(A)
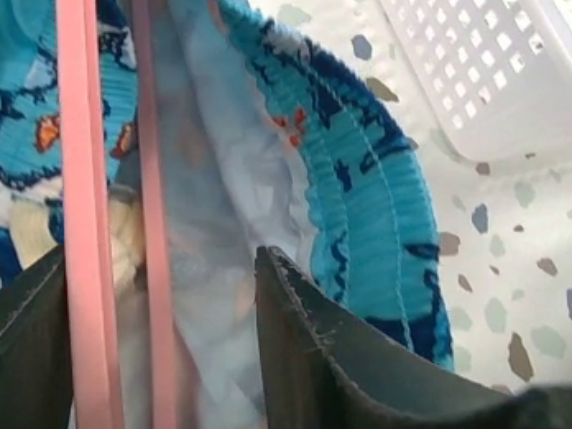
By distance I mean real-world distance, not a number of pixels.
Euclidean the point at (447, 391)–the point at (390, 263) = 106 mm
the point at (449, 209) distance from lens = 318 mm
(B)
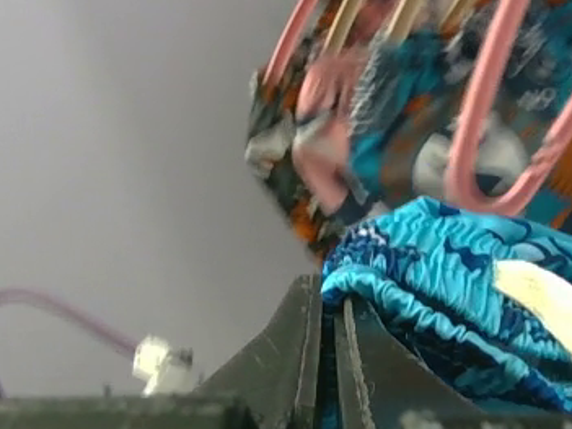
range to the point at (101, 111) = 758 mm
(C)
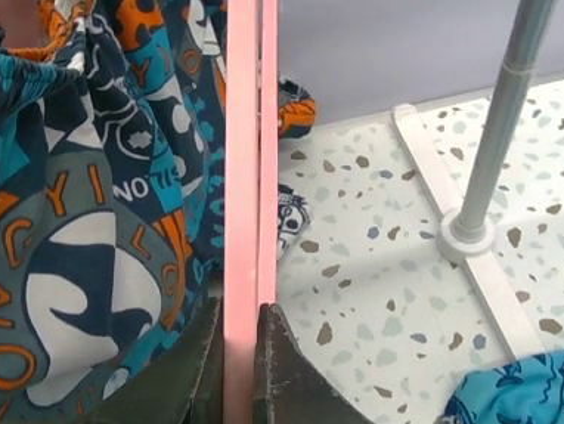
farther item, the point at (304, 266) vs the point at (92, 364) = The point at (304, 266)
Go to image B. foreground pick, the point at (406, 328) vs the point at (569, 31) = The point at (406, 328)
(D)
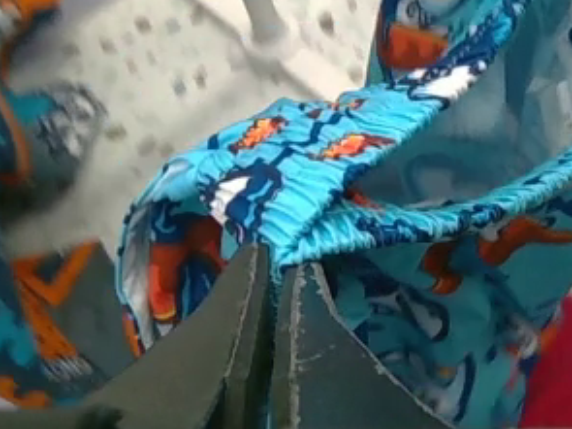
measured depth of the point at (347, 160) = 156 mm
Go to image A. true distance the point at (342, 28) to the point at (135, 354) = 203 mm
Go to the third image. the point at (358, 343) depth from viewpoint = 568 mm
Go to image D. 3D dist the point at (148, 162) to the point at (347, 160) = 526 mm
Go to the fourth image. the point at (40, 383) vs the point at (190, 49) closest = The point at (40, 383)
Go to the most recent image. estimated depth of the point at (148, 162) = 663 mm
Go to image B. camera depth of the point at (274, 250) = 896 mm
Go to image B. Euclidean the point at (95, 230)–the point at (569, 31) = 566 mm
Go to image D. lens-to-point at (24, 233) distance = 654 mm
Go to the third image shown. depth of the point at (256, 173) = 123 mm
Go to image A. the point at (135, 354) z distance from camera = 217 mm
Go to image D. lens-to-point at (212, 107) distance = 677 mm
